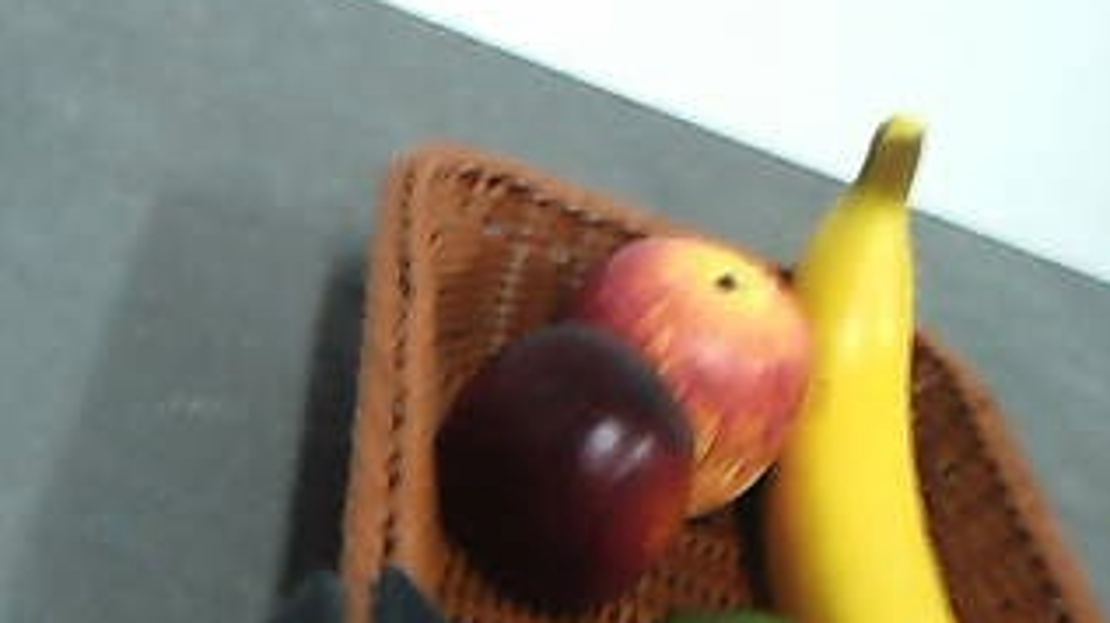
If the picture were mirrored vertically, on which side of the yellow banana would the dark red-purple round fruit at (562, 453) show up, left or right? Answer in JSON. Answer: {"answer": "left"}
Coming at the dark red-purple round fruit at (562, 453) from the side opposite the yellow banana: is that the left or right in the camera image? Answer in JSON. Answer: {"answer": "left"}
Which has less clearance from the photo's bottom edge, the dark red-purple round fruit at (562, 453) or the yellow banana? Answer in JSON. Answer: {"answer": "the yellow banana"}
